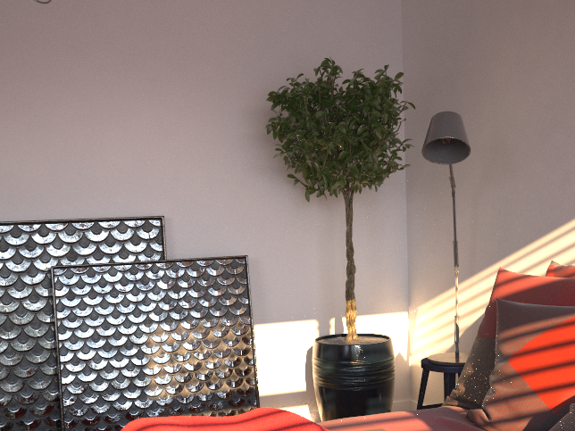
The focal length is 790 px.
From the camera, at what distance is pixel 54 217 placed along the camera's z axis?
4.01 meters

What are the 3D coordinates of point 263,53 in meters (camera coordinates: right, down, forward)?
(-0.13, -0.89, 4.45)

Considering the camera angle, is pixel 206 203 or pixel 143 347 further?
pixel 206 203

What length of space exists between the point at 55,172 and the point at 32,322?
77cm

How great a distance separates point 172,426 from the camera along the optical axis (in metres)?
2.19

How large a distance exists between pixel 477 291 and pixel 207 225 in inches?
57.8

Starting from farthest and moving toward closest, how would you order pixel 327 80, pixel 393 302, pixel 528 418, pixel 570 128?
1. pixel 393 302
2. pixel 327 80
3. pixel 570 128
4. pixel 528 418

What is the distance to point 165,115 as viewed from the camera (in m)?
4.23

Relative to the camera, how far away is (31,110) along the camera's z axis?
3979mm

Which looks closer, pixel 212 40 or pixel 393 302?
pixel 212 40

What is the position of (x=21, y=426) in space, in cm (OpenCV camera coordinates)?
(-131, 104, 379)

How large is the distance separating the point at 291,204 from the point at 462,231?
947mm

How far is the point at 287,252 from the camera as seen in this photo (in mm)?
4475

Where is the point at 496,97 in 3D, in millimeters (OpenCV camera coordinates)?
(1014, -567, 3950)

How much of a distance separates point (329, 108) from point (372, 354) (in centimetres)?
127

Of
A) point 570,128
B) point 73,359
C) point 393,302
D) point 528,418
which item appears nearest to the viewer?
point 528,418

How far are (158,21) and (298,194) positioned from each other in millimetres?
1200

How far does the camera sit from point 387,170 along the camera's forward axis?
4228 millimetres

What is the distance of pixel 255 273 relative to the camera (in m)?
4.41

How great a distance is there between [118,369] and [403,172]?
6.69 ft

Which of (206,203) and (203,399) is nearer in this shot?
(203,399)

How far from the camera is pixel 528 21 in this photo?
3.73 metres

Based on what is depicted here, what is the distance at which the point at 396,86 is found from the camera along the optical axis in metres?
4.00
